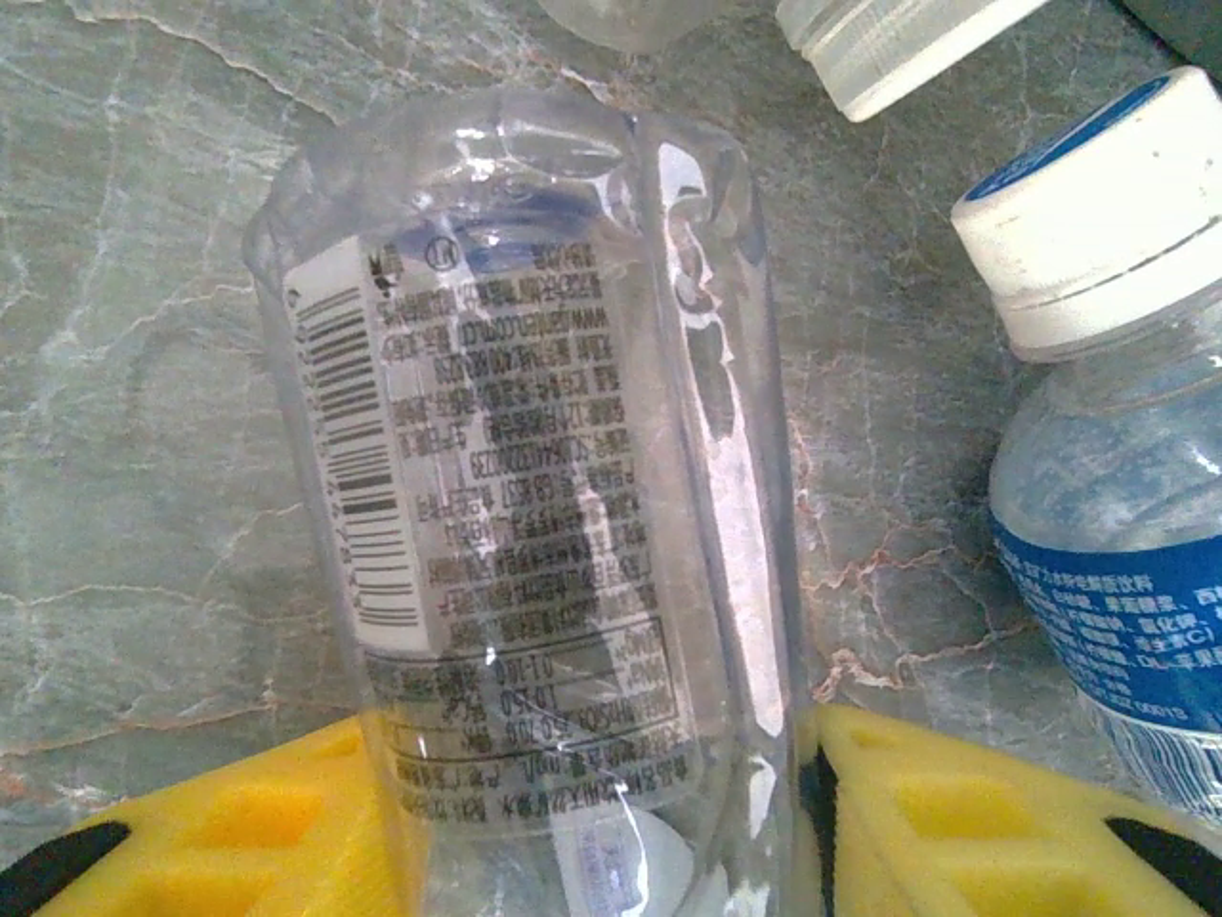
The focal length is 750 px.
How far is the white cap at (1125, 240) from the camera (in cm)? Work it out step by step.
True size ≈ 2.4 cm
Endpoints: (1069, 128), (1160, 310)
Size in pixels = √((1160 − 1069)² + (310 − 128)²) = 203 px
Distance from the camera = focal length × true size ÷ size in pixels = 750 × 2.4 ÷ 203 = 8.9 cm
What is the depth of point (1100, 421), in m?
0.098
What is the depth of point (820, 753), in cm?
8.2
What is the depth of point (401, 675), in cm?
7.4
